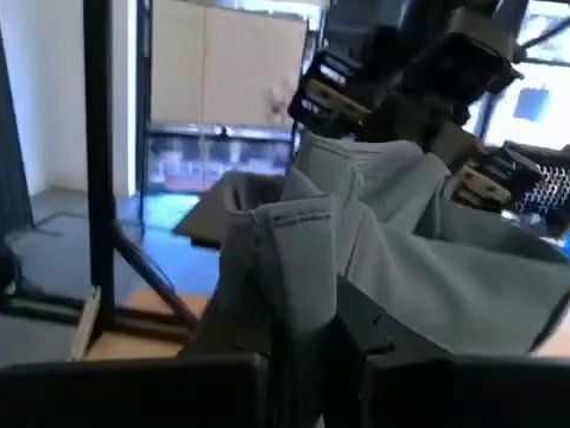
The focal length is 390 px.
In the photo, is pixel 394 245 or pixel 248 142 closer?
pixel 394 245

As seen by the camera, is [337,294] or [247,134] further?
[247,134]

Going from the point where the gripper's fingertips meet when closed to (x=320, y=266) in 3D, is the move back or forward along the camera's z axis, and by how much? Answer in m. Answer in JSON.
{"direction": "back", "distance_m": 0.035}

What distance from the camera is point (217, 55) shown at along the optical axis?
2.946 meters

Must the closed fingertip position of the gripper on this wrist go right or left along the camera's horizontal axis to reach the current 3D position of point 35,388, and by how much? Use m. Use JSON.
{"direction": "left", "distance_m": 0.026}

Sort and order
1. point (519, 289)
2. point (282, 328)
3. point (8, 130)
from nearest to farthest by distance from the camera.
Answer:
point (282, 328), point (519, 289), point (8, 130)

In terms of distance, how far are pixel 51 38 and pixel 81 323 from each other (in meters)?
3.132

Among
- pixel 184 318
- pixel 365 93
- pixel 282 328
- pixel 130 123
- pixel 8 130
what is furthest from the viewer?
pixel 130 123

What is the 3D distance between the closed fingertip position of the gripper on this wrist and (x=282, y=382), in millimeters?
37

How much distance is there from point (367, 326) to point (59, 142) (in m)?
3.910

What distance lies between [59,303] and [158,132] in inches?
98.33

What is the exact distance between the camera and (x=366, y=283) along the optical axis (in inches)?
5.72

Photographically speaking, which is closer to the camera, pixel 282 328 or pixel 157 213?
pixel 282 328

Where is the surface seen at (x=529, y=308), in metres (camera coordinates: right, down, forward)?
(0.090, 0.035, 0.148)

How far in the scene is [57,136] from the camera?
3301 millimetres

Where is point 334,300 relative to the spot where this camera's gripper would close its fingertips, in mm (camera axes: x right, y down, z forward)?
(6, -2, -32)

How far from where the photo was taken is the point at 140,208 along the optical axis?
10.861 ft

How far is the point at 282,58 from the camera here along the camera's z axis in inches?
117.93

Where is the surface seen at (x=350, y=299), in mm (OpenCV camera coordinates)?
(14, 18, 81)

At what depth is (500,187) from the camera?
0.984ft

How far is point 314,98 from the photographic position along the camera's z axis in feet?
0.971

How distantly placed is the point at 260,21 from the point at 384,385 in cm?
323.1

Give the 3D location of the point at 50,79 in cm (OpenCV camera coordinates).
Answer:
(-197.9, -113.6, 309.7)

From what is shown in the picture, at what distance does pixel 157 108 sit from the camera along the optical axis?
119.83 inches

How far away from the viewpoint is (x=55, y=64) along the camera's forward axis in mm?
3071

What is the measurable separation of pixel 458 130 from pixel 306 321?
0.256 metres
